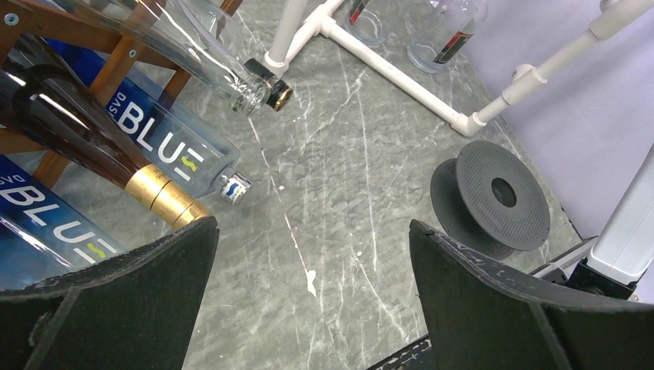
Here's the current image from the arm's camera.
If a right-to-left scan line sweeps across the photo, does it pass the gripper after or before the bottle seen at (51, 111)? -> before
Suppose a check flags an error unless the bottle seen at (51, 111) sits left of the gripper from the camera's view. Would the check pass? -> yes
